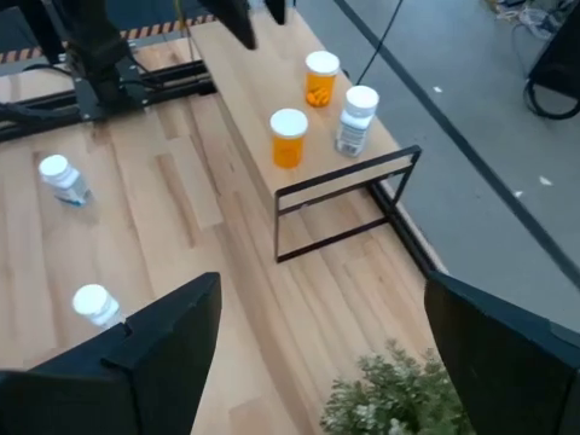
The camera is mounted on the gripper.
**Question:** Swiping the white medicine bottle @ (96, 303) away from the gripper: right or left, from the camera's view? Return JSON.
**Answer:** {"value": "left"}

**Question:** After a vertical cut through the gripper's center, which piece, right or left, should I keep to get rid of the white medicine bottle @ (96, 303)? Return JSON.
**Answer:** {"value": "right"}

